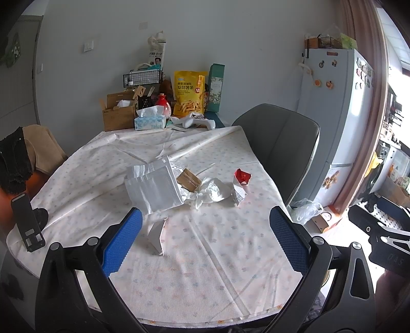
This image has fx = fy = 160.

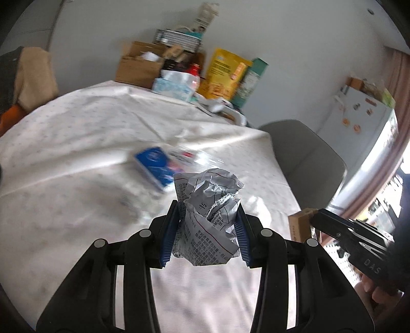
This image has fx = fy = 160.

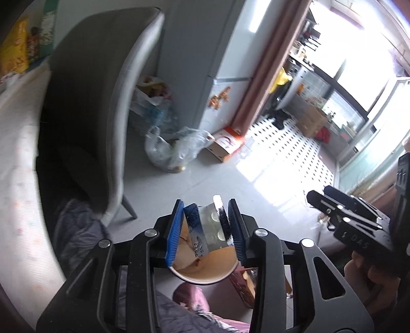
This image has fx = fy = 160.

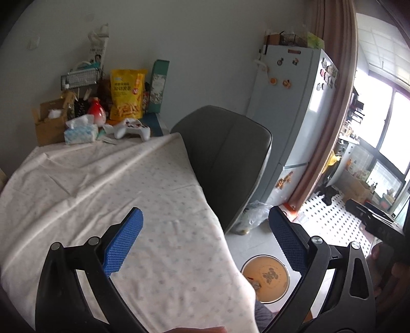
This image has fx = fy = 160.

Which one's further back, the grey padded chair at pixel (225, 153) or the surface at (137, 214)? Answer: The grey padded chair at pixel (225, 153)
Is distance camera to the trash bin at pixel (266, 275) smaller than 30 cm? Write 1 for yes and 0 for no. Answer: 0
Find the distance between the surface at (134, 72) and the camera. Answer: About 65.3 cm
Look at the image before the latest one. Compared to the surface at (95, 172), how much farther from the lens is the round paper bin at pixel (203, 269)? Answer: About 14.3 cm
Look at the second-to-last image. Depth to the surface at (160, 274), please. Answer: About 61.4 cm
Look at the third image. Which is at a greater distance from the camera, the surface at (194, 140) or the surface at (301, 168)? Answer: The surface at (301, 168)
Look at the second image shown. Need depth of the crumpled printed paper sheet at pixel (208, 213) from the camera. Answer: About 9.6 cm
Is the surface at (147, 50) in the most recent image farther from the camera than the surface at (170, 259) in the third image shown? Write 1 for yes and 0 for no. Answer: 1
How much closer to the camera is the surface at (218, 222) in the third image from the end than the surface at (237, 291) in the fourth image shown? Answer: 10.9 cm
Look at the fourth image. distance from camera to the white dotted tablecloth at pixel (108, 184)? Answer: About 35.9 cm
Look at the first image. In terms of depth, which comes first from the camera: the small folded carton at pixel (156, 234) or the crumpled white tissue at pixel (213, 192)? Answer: The small folded carton
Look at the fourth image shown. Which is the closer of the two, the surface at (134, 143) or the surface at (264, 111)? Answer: The surface at (134, 143)
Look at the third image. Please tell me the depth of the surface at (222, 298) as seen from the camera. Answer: About 59.7 cm
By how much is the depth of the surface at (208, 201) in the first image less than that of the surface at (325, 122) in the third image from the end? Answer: 69.5 cm
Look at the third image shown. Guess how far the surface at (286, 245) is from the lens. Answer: About 6.9 cm
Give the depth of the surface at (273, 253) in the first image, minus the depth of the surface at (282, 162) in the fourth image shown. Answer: -78.6 cm
